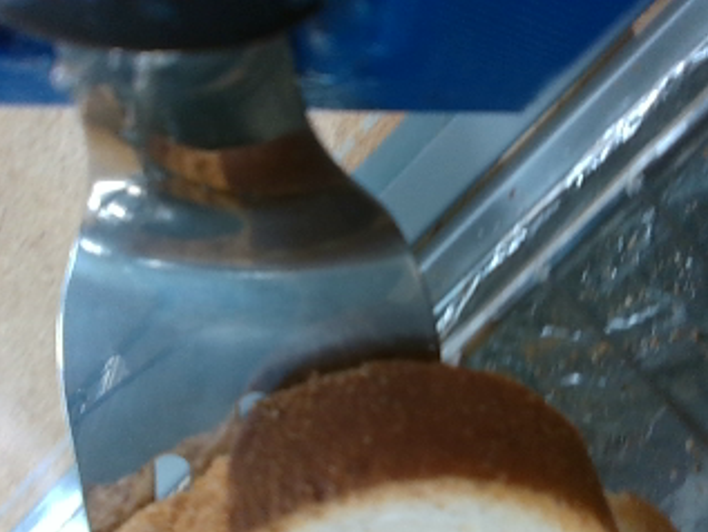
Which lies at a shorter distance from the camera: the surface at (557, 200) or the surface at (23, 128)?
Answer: Comparing the surface at (557, 200) and the surface at (23, 128), the smaller distance from the camera belongs to the surface at (557, 200).
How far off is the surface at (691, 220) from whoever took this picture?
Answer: Looking through the camera, the surface at (691, 220) is about 6.3 inches away.
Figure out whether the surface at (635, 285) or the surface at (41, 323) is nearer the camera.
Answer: Measured from the camera, the closer of the surface at (41, 323) and the surface at (635, 285) is the surface at (635, 285).
